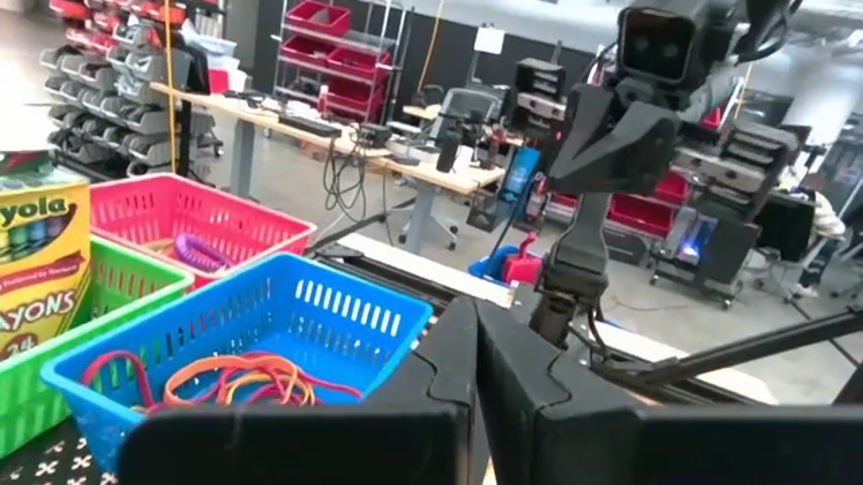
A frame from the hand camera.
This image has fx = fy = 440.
Relative to the gripper, how far over to the left or right is the red basket near (154, 208)? left: 24.4 centimeters
Compute the distance along the gripper's forward axis from the finger tips to the green basket near (136, 283). 12.7 centimeters
To aim at the colourful pack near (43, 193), where should the TCP go, across and up or down? left: 19.4 centimeters; up: 1.0 centimeters
can u tell if the green basket near (136, 283) is left or right of gripper left
How far is the blue basket near (291, 309) from the end effector fingertips? 21.5 centimeters
If the hand keeps moving straight where it points, how far until the fingertips are level with the red basket near (154, 208)? 25.2 centimeters
